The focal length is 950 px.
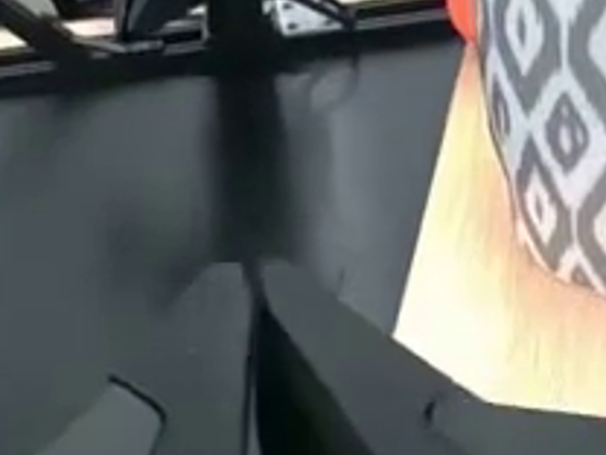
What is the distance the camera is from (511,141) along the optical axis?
22.4 cm

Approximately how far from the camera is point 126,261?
0.53m

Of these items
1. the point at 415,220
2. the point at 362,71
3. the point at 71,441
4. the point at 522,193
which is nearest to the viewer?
the point at 71,441

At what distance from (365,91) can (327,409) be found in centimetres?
61.9

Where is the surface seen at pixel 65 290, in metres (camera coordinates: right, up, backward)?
(-0.131, -0.034, -0.508)

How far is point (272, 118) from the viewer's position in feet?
2.16

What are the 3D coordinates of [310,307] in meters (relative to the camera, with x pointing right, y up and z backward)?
(0.000, -0.007, -0.092)

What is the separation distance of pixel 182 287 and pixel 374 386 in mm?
435

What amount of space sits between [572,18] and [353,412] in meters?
0.14

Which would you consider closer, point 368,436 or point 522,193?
point 368,436

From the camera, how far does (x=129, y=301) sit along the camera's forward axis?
49.5 cm

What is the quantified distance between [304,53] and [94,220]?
258 millimetres

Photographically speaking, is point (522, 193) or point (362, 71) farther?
point (362, 71)

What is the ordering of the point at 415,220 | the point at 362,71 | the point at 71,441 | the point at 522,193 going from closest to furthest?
the point at 71,441 → the point at 522,193 → the point at 415,220 → the point at 362,71

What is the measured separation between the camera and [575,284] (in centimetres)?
22.8

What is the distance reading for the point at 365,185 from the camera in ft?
1.88

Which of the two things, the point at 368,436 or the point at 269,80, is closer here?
the point at 368,436

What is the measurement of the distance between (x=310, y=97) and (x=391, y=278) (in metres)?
0.22

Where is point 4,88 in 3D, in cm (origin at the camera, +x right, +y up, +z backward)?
(-24.5, 11.3, -73.5)

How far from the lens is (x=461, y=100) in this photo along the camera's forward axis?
12.77 inches

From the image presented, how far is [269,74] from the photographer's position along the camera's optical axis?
2.375 ft

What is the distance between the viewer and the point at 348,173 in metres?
0.59

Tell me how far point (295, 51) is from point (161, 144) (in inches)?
6.25
